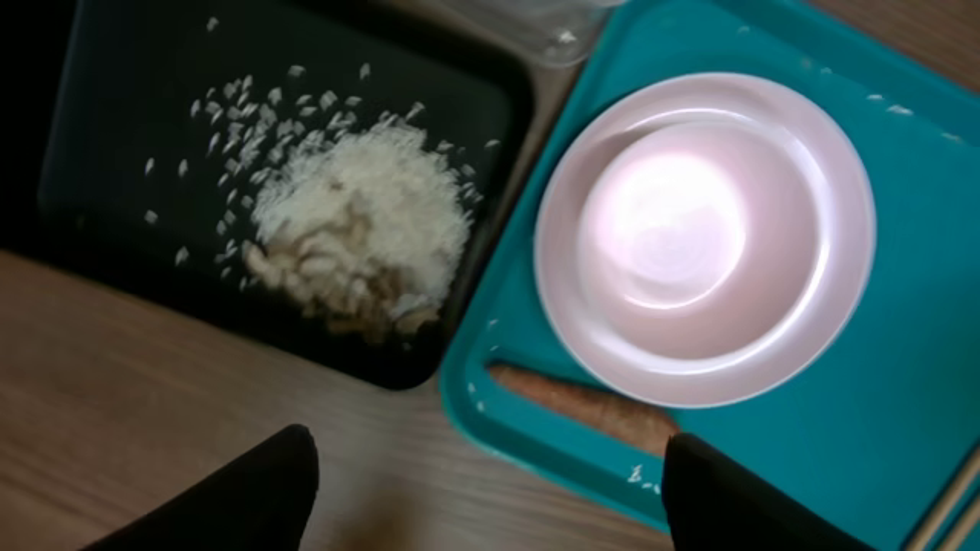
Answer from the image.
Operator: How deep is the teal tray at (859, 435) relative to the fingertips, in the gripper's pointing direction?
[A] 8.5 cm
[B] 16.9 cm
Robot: [B] 16.9 cm
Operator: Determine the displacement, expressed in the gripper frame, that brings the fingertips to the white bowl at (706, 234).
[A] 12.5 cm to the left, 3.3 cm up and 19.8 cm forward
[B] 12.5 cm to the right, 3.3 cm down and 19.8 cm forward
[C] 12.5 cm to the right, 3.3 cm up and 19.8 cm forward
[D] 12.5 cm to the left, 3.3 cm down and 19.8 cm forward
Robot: [B] 12.5 cm to the right, 3.3 cm down and 19.8 cm forward
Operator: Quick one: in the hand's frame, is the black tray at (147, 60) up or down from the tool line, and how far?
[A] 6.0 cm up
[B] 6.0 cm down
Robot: [A] 6.0 cm up
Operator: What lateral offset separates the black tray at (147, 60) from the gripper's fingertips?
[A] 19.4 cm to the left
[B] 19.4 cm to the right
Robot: [A] 19.4 cm to the left
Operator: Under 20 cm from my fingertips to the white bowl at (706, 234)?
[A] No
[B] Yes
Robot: [A] No
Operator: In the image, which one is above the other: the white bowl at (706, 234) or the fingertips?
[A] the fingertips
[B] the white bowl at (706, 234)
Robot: [B] the white bowl at (706, 234)
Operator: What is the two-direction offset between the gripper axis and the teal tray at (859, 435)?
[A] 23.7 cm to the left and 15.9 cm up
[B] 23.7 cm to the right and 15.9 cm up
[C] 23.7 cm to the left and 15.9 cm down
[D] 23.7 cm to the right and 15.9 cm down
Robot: [D] 23.7 cm to the right and 15.9 cm down
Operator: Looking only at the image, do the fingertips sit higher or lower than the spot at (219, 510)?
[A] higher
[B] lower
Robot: [A] higher
